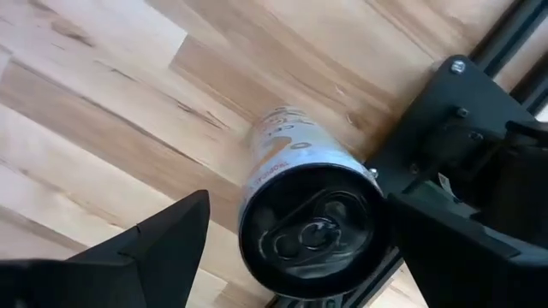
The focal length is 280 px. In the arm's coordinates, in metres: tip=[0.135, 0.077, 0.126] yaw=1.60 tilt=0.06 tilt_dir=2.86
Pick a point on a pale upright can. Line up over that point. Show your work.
Pale upright can: at (312, 223)
Spot straight below the gripper: (305, 201)
Error right in the picture: about 0.001 m
Error up in the picture: about -0.004 m
Picture right, in the arm's axes = (cos(yaw), sin(yaw)) = (cos(1.60), sin(1.60)) = (-0.029, 1.000)
Picture up, in the arm's axes = (-sin(yaw), cos(yaw)) = (-1.000, -0.029)
Move = error right * picture right + error up * picture up = 0.001 * (-0.029, 1.000) + (-0.004) * (-1.000, -0.029) = (0.004, 0.001) m
Goal = tip + move = (0.135, 0.077) + (0.004, 0.001) = (0.139, 0.078) m
Length of the move = sqrt(0.004^2 + 0.001^2) = 0.004 m
Lined up to begin with (within 0.02 m)? 0.004 < 0.02, so yes
